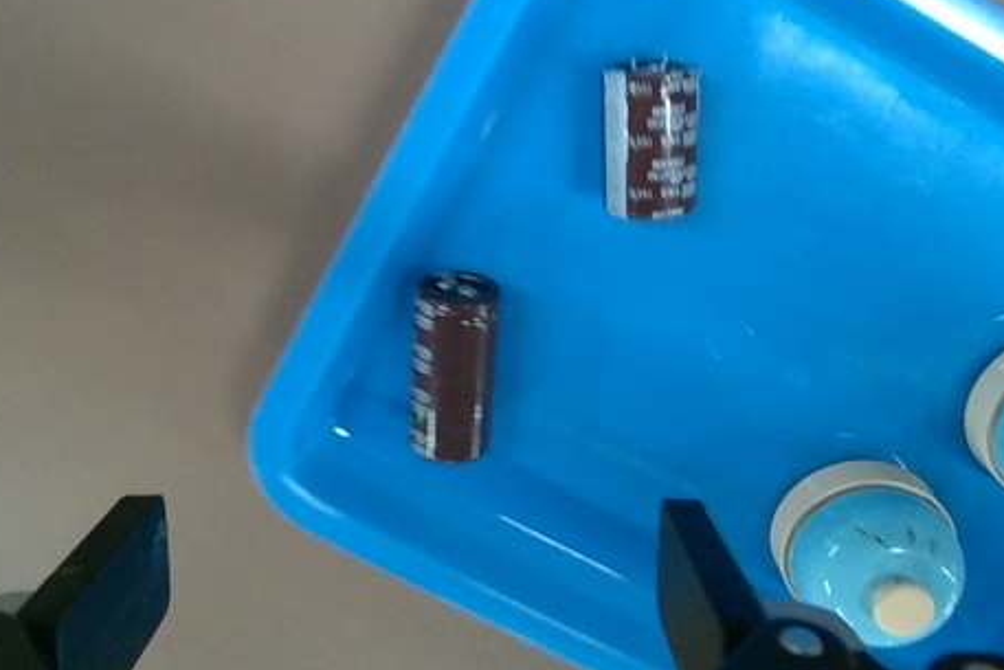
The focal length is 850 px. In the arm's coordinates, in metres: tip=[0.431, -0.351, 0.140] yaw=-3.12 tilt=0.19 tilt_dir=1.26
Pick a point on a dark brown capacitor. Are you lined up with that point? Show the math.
Dark brown capacitor: at (455, 304)
Spot straight below the gripper: (456, 321)
Gap right in the image: about -0.001 m
Gap up in the image: about 0.006 m
Image right, in the arm's axes = (cos(yaw), sin(yaw)) = (cos(-3.12), sin(-3.12)) = (-1.000, -0.022)
Image up, in the arm's axes = (-sin(yaw), cos(yaw)) = (0.022, -1.000)
Move = gap right * image right + gap up * image up = -0.001 * (-1.000, -0.022) + 0.006 * (0.022, -1.000) = (0.001, -0.006) m
Goal = tip + move = (0.431, -0.351) + (0.001, -0.006) = (0.432, -0.357) m
Distance to move = sqrt(0.001^2 + (-0.006)^2) = 0.006 m
Lined up (within 0.02 m)? 0.006 < 0.02, so yes
